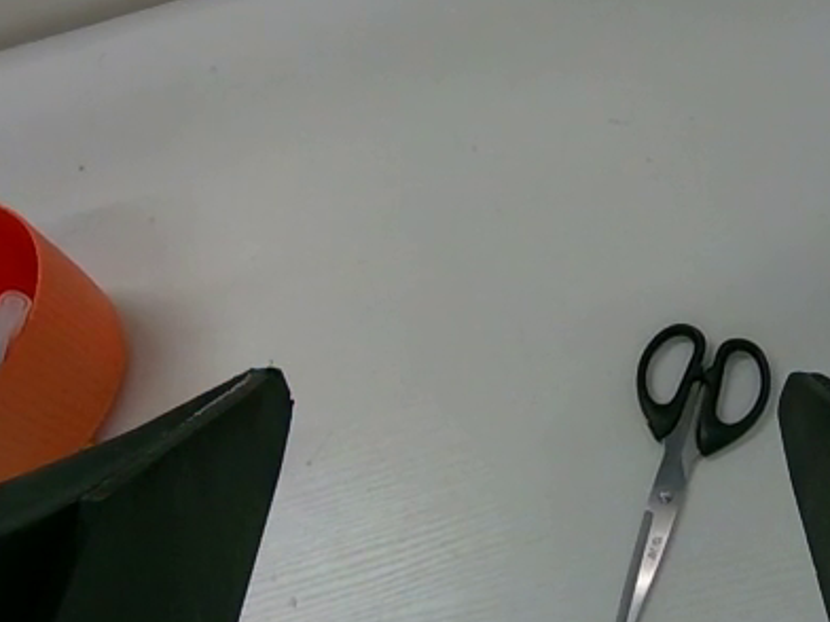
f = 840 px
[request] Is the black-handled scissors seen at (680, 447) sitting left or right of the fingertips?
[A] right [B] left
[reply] [A]
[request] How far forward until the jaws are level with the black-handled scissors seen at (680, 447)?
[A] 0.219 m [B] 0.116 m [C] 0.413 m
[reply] [B]
